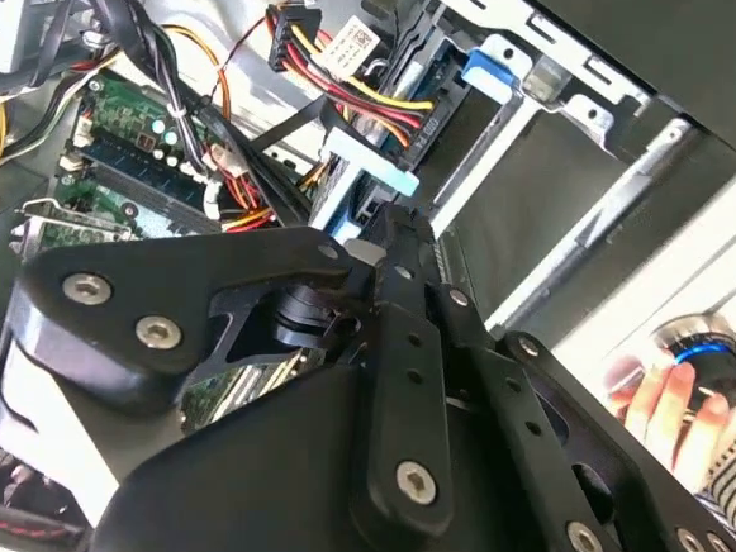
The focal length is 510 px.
Distance (the point at [668, 320], the point at [86, 303]) (inches):
17.5
Distance (the point at [241, 13], the point at [55, 351]) (inches):
11.1
Distance (the point at [683, 177], the point at [74, 534]) (inches):
14.9
the point at [74, 534] camera range (inches):
12.4
closer: the point at [86, 303] or the point at [683, 177]:
point at [86, 303]
nearer the camera, the point at [241, 13] or the point at [55, 351]:
point at [55, 351]
camera range to the point at [484, 201] (inches):
12.6
